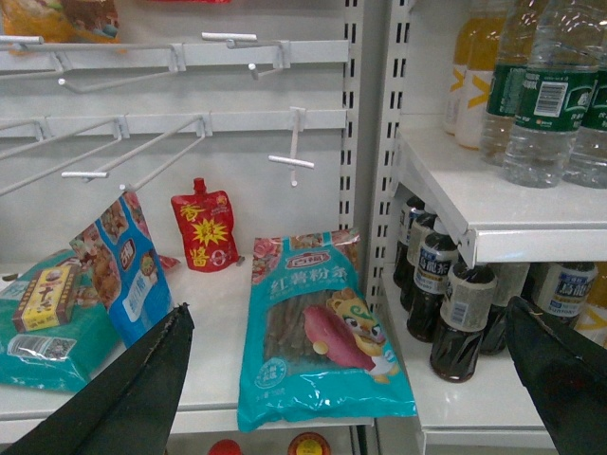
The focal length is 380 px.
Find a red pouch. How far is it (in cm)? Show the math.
Position in the image: (203, 213)
Edges: (180, 231), (233, 217)
Span in the image = sqrt((233 - 180)**2 + (231 - 217)**2) = 55 px
Actual span ~ 9.3 cm
Distance = focal length * actual span / span in the image = 380 * 9.3 / 55 = 64.3 cm
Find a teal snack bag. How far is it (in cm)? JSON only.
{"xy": [58, 357], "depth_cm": 45.2}
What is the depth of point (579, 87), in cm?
35.8
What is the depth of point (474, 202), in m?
0.382
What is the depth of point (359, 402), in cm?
42.3
